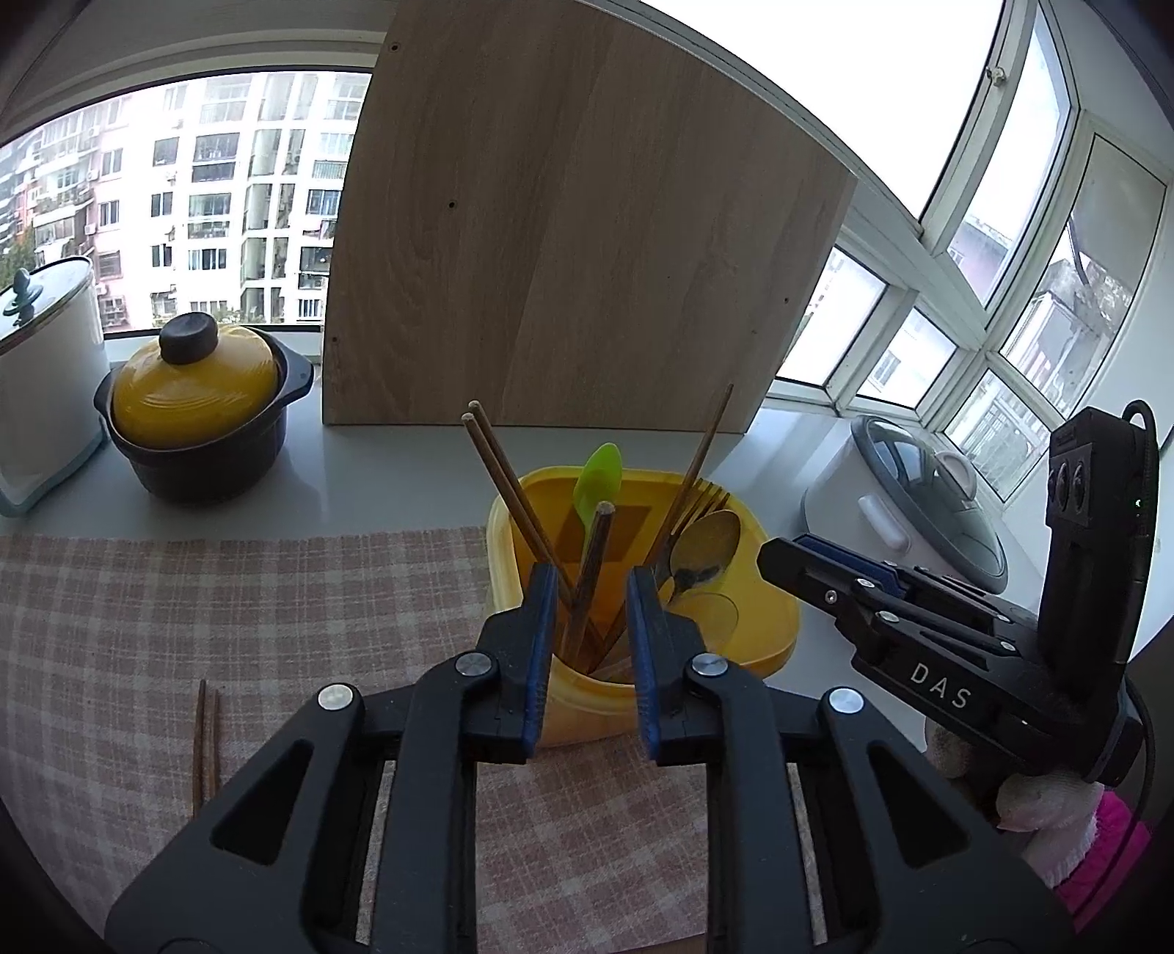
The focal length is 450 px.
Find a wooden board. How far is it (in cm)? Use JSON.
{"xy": [573, 221], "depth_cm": 34.7}
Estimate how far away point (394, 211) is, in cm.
28.3
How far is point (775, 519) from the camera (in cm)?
50.5
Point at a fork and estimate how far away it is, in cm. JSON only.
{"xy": [701, 496], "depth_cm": 24.5}
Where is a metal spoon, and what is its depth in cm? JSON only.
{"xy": [705, 547], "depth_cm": 24.4}
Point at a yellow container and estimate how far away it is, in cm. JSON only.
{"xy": [742, 617], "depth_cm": 22.5}
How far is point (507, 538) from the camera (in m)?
0.174
